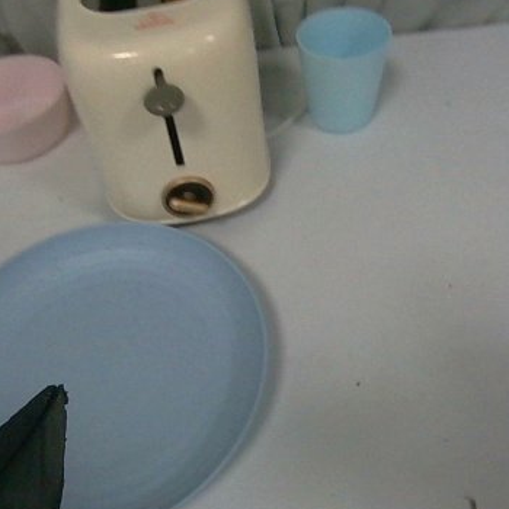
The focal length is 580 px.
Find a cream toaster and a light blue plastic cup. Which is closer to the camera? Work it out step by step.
Cream toaster: pixel (162, 73), depth: about 34.7 cm
Light blue plastic cup: pixel (342, 41), depth: about 50.5 cm
Compare the depths: 34.7 < 50.5
Answer: cream toaster
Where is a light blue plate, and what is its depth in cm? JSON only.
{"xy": [133, 316], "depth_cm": 41.2}
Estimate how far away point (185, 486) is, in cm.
32.2
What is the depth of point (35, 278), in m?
0.435
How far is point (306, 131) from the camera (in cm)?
52.4
